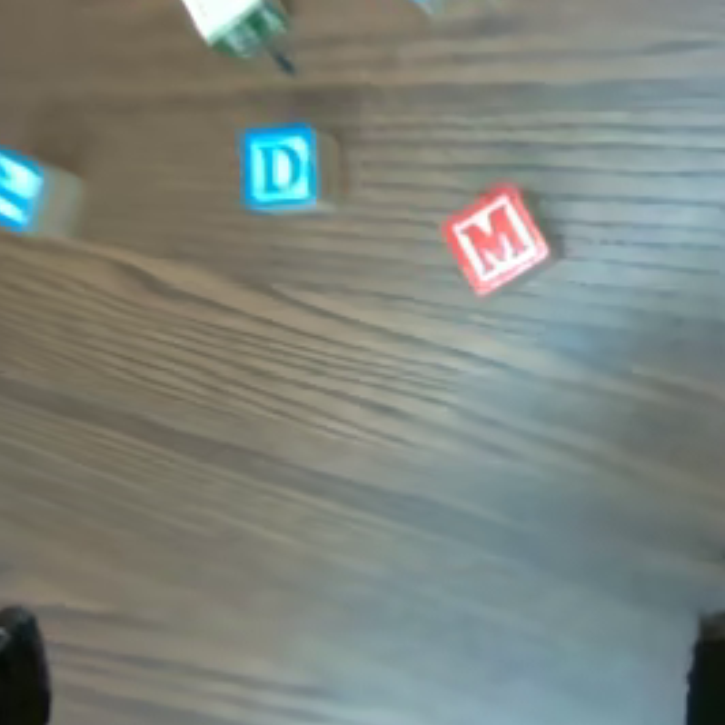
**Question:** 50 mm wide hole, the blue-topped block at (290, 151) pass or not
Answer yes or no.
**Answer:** Yes.

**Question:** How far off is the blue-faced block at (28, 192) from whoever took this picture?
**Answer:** 380 mm.

